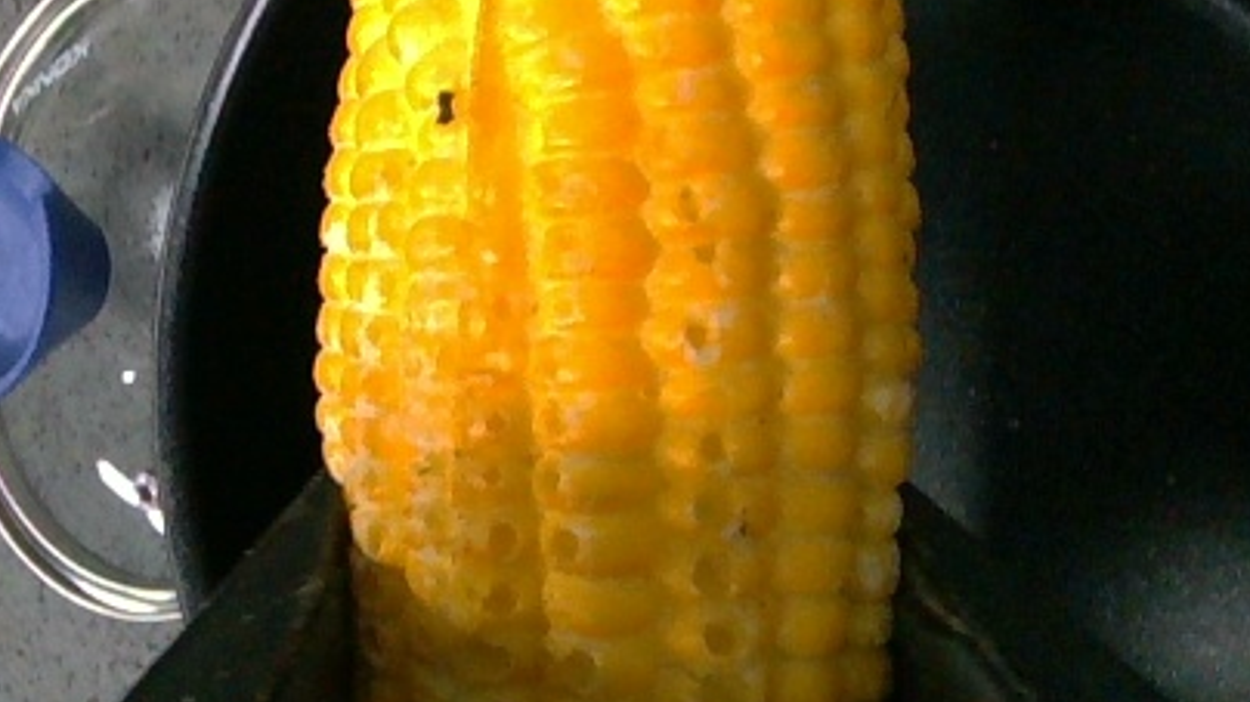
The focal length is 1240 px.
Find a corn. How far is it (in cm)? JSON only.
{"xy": [614, 366], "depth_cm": 8.0}
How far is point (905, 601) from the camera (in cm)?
8.4
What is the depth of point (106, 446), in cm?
32.1
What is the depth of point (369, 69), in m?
0.093
